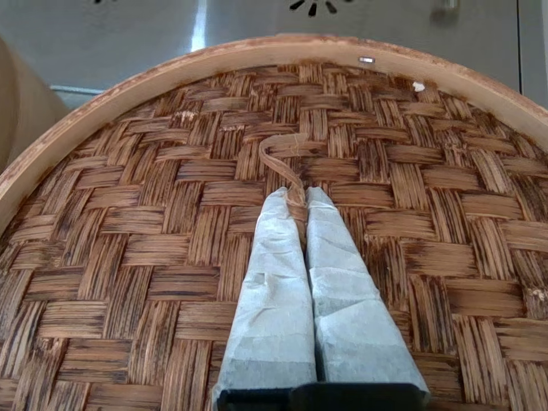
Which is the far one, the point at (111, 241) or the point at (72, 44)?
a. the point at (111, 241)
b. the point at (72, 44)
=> b
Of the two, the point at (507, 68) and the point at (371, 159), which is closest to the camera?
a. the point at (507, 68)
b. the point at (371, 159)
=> b
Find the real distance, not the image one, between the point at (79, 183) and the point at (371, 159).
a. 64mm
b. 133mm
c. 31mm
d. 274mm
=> b
